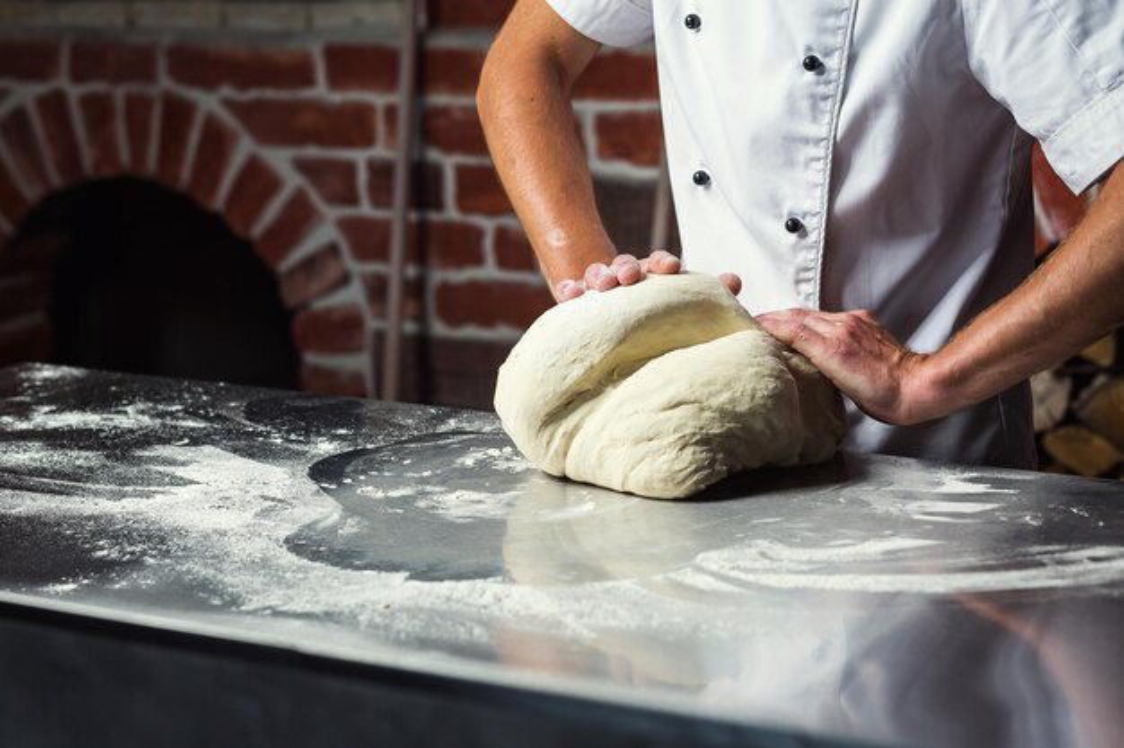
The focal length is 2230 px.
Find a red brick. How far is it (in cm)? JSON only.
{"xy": [307, 121], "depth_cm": 358.7}
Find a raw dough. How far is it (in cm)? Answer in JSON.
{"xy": [661, 391], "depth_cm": 198.3}
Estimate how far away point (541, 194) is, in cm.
237.6
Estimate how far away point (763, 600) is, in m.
1.68
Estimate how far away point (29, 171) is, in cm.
380.0
